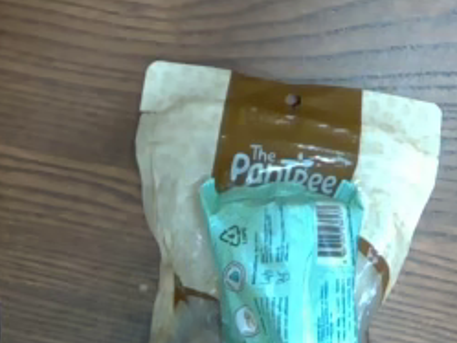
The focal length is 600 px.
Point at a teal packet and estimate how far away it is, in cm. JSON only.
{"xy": [283, 230], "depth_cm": 26.5}
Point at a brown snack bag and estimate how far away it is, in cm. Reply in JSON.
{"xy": [239, 129], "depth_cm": 29.2}
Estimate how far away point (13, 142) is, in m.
0.317
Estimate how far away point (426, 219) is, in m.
0.313
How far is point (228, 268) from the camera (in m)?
0.252
